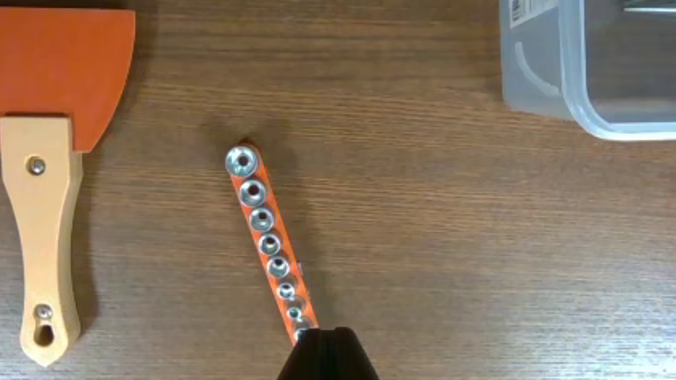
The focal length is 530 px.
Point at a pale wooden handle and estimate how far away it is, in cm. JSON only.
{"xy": [39, 158], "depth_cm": 25.9}
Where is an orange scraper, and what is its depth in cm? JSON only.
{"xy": [32, 61], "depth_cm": 25.5}
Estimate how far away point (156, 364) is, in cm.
28.8
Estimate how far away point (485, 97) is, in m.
0.280
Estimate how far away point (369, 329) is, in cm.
29.1
